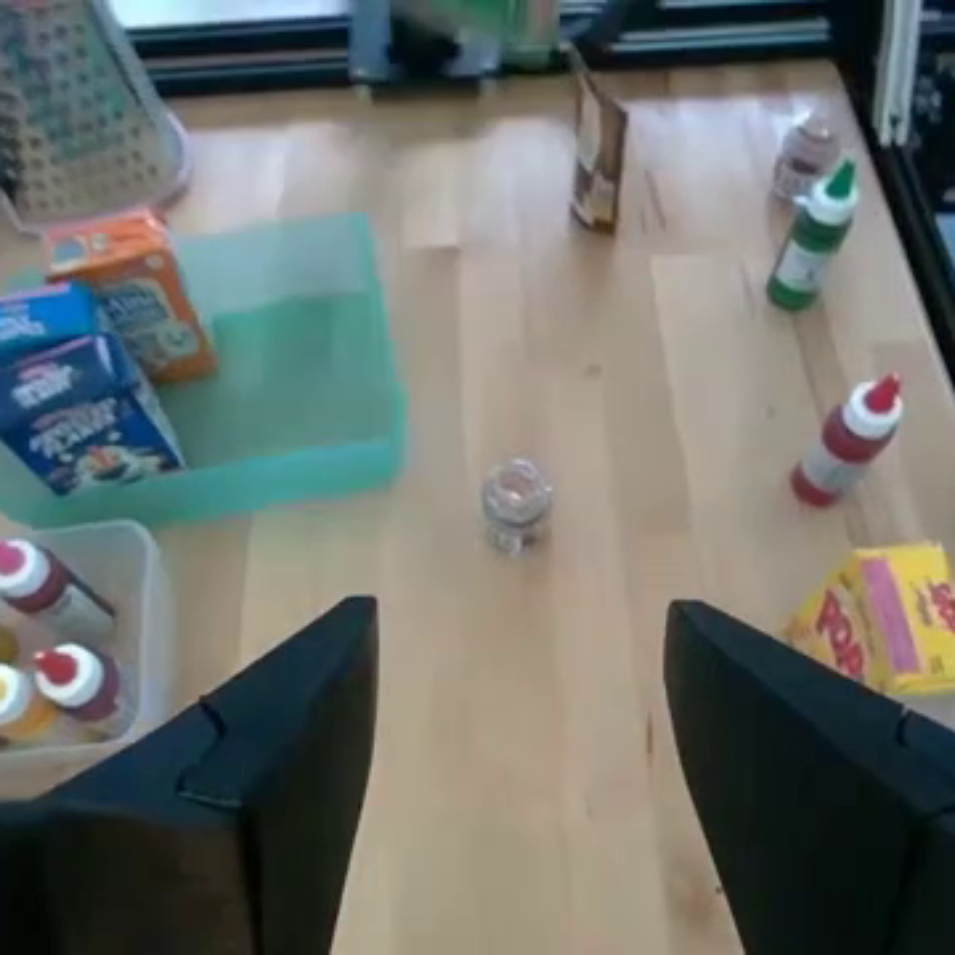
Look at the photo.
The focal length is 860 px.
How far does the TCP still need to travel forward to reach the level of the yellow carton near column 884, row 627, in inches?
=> 9.4 in
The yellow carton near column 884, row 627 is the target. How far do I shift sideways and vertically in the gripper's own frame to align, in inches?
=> right: 7.3 in and down: 5.2 in
